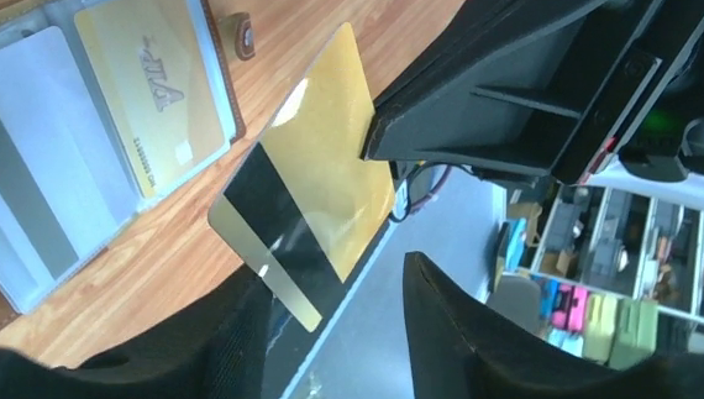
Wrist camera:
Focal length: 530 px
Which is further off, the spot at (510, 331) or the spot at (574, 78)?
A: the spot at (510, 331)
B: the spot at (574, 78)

B

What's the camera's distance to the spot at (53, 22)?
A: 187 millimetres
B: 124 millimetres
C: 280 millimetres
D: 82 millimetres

A

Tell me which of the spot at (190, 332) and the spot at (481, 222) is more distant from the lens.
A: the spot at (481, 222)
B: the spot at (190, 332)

A

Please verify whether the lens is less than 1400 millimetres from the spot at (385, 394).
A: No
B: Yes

B

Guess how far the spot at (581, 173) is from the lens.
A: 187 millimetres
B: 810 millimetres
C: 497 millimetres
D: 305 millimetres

A

